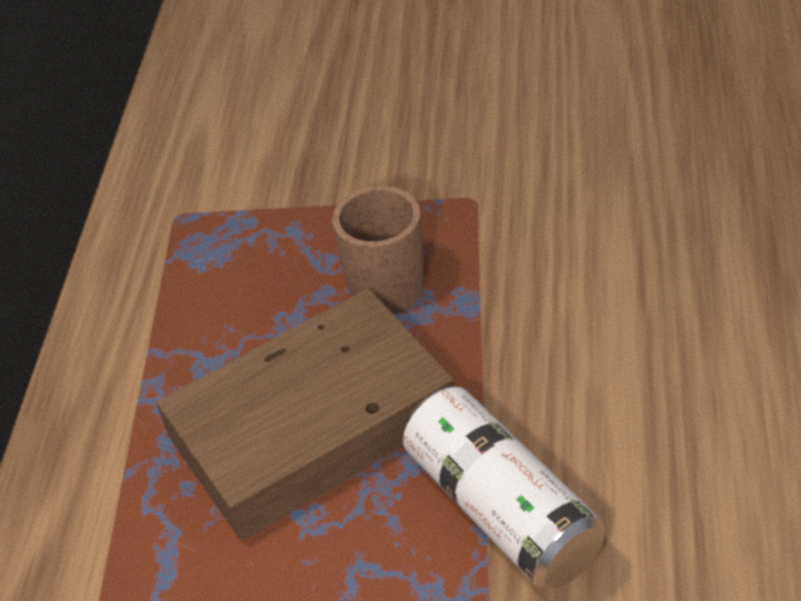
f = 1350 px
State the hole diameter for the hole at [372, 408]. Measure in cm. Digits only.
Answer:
0.9
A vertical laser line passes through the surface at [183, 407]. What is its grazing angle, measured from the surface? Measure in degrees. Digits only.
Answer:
90
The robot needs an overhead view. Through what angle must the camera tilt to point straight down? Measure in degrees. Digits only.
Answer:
43
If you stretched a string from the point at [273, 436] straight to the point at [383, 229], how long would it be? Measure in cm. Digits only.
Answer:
19.2
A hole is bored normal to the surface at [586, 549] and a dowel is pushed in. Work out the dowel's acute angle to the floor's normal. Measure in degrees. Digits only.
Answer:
90
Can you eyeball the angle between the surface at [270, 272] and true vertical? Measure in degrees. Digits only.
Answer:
90
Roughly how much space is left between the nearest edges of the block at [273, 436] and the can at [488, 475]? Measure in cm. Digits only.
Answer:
0.9
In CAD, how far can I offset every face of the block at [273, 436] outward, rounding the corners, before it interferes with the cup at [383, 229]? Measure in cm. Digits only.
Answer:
0.5
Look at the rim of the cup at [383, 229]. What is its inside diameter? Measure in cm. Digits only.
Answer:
5.0
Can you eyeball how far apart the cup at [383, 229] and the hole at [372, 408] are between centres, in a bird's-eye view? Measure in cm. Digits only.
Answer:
13.8
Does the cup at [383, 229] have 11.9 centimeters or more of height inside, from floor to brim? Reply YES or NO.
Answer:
NO
